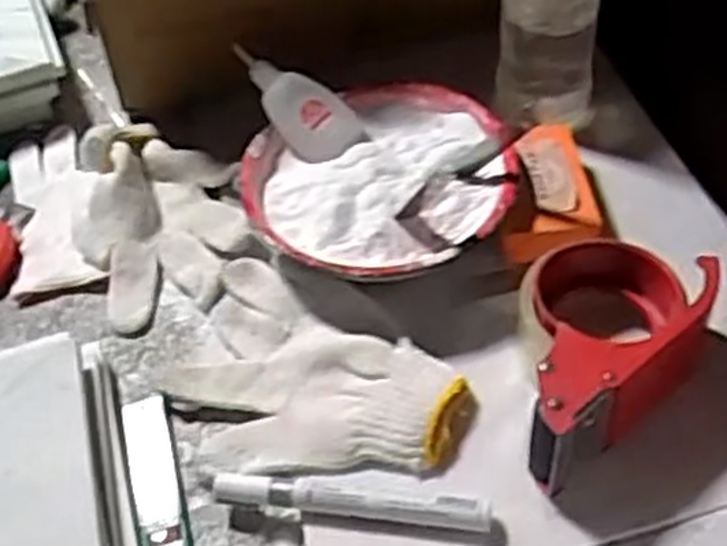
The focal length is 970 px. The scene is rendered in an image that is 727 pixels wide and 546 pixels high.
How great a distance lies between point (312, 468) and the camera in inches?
20.73

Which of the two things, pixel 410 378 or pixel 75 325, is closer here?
pixel 410 378

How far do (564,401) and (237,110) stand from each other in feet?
1.301

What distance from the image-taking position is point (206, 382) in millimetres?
570

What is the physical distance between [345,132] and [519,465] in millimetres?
242

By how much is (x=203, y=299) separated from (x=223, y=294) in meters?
0.017

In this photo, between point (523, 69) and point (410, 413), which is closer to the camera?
point (410, 413)

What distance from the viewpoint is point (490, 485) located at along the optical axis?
519 mm

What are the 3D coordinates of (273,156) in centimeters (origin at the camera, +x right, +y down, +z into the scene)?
(-6.0, -7.7, 63.8)

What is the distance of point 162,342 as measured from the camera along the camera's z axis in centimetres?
60.5

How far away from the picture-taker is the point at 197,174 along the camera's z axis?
0.678 meters

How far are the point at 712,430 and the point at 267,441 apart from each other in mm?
241

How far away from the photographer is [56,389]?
0.530 metres

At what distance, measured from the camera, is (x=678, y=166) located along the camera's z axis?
0.654 m

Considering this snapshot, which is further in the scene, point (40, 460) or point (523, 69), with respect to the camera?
point (523, 69)

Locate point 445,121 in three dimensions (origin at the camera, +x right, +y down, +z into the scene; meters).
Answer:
(0.054, -0.100, 0.640)

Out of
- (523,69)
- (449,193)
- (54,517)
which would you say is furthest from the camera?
(523,69)

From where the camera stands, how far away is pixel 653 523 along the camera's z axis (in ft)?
1.630

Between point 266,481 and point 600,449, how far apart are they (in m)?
0.178

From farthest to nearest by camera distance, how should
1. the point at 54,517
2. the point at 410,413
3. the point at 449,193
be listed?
the point at 449,193 → the point at 410,413 → the point at 54,517

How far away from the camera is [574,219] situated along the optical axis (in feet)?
1.938

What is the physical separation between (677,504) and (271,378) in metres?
0.229

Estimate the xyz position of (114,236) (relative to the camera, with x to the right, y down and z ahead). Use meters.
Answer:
(-0.163, -0.024, 0.633)
